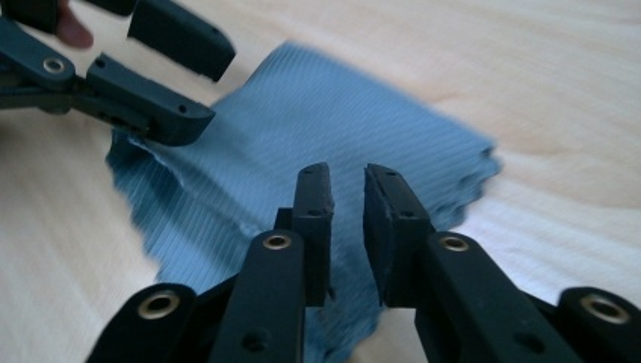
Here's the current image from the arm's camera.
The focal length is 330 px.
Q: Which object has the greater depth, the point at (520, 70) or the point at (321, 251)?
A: the point at (520, 70)
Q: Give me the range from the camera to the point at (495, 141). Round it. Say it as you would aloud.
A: six inches
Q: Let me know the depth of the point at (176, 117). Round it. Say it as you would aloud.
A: five inches
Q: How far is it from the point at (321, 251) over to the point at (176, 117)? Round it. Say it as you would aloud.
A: three inches
